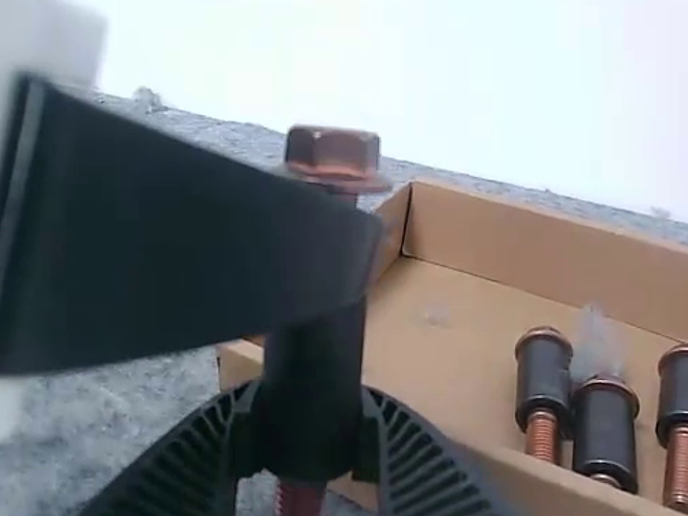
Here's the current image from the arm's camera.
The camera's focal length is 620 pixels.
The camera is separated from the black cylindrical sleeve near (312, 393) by 106 mm.
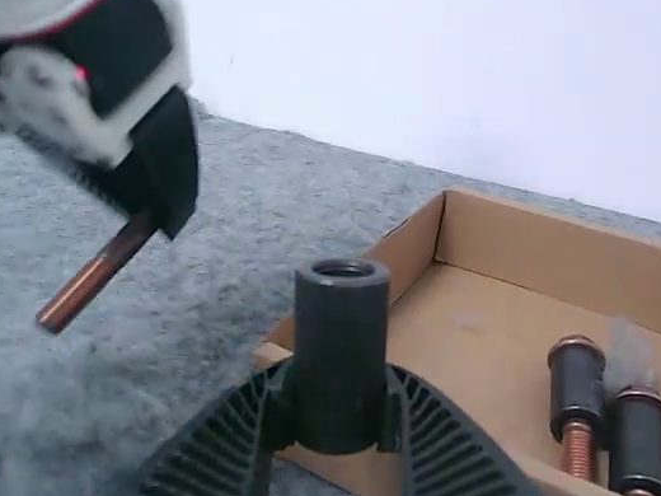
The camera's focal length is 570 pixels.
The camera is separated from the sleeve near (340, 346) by 108 mm.
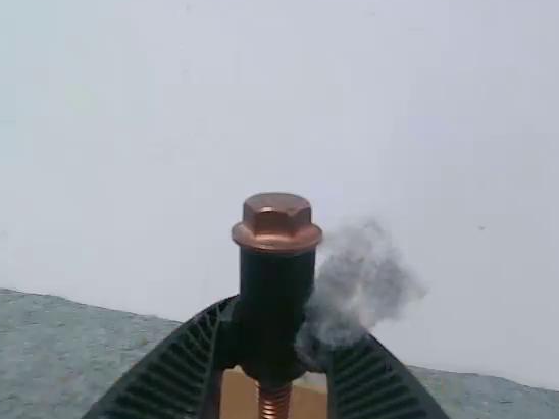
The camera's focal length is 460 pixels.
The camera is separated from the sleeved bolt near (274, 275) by 96 mm.
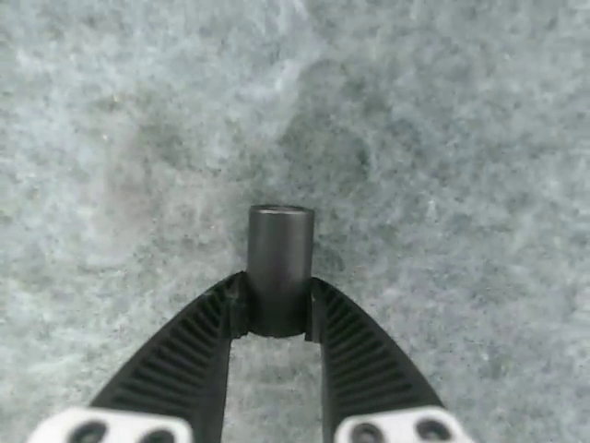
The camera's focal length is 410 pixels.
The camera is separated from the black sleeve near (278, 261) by 115 mm.
